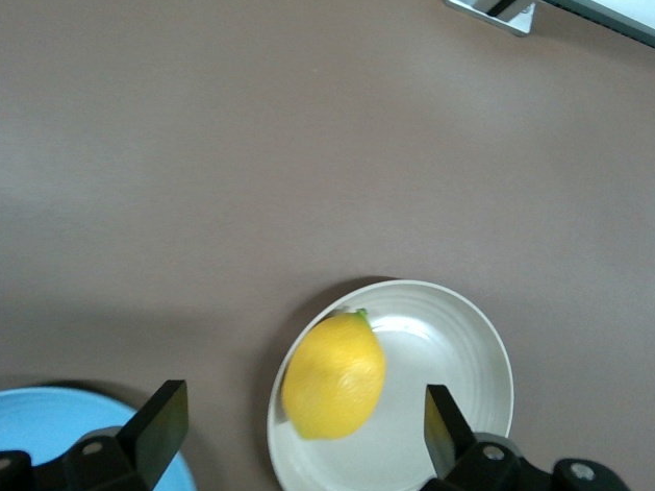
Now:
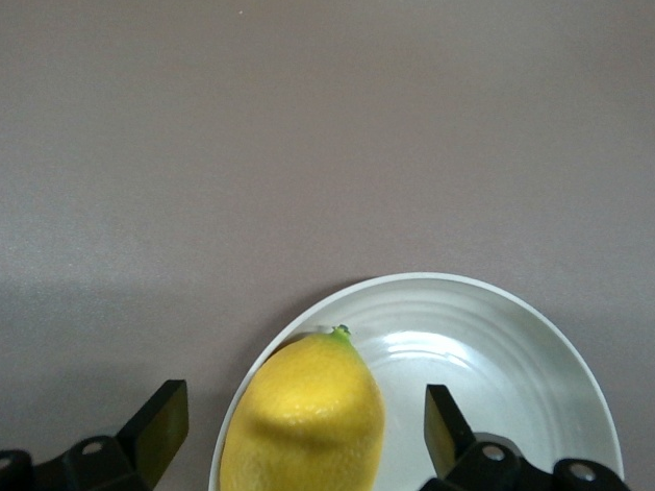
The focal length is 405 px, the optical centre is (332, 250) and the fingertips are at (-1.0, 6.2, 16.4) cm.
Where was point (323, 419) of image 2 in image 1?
[356, 365]
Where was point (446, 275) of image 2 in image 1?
[430, 284]
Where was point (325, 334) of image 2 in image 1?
[351, 312]
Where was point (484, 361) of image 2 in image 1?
[443, 338]
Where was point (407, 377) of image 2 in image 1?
[395, 344]
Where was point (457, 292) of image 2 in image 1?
[434, 294]
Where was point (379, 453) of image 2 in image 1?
[381, 388]
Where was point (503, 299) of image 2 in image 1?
[462, 302]
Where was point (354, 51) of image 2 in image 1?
[387, 110]
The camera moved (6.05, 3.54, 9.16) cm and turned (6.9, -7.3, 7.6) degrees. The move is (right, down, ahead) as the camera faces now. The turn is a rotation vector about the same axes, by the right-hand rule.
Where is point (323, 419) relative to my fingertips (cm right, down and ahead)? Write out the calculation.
Match in image 1: (356, 365)
Lens distortion: small
With the camera's turn undone = (356, 365) rotated by (-6.9, 7.3, -7.6) degrees = (430, 414)
Shift in x = 430 - 323 = 107 px
Pixels from centre = 430 - 332 = 98 px
Depth = (focal length * move right - pixels from centre * move ahead) / shift = (405 * 6.05 - 98 * 9.16) / 107 = (2450.25 - 897.68) / 107 = 1552.57 / 107 = 14.5 cm
Right of the camera = (x - centre x) * depth / focal length = (323 - 332) * 14.5 / 405 = -0.3 cm
Down from the camera = (y - centre y) * depth / focal length = (419 - 250) * 14.5 / 405 = 6.1 cm
Offset = (right, down, depth) - fingertips = (-0.3, 6.1, 14.5) - (-1.0, 6.2, 16.4) = (0.7, -0.1, -1.9) cm
Between the fingers? yes
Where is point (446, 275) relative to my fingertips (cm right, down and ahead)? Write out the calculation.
Match in image 1: (430, 284)
Lens distortion: small
With the camera's turn undone = (430, 284) rotated by (-6.9, 7.3, -7.6) degrees = (496, 319)
Shift in x = 496 - 446 = 50 px
Pixels from centre = 496 - 332 = 164 px
Depth = (focal length * move right - pixels from centre * move ahead) / shift = (405 * 6.05 - 164 * 9.16) / 50 = (2450.25 - 1502.24) / 50 = 948.01 / 50 = 19.0 cm
Right of the camera = (x - centre x) * depth / focal length = (446 - 332) * 19.0 / 405 = 5.3 cm
Down from the camera = (y - centre y) * depth / focal length = (275 - 250) * 19.0 / 405 = 1.2 cm
Offset = (right, down, depth) - fingertips = (5.3, 1.2, 19.0) - (-1.0, 6.2, 16.4) = (6.3, -5.0, 2.6) cm
Between the fingers? no
